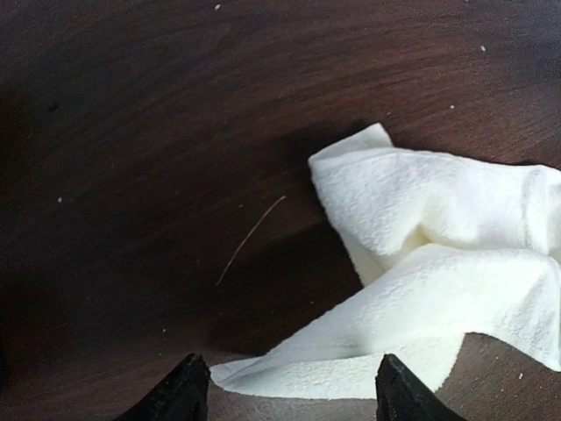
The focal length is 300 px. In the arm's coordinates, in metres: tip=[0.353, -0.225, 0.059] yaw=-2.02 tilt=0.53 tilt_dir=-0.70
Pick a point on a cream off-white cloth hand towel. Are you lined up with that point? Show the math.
Cream off-white cloth hand towel: at (450, 237)
Where the gripper would land: (286, 360)
Gap right in the picture ~ 0.079 m
Gap up in the picture ~ 0.047 m
Picture right, in the arm's axes = (cos(yaw), sin(yaw)) = (cos(-2.02), sin(-2.02)) = (-0.434, -0.901)
Picture up, in the arm's axes = (-sin(yaw), cos(yaw)) = (0.901, -0.434)
Move = gap right * picture right + gap up * picture up = 0.079 * (-0.434, -0.901) + 0.047 * (0.901, -0.434) = (0.008, -0.092) m
Target = tip + move = (0.353, -0.225) + (0.008, -0.092) = (0.361, -0.317) m
Length of the move = sqrt(0.008**2 + (-0.092)**2) = 0.092 m
Lined up (within 0.02 m)? 0.092 >= 0.02, so no
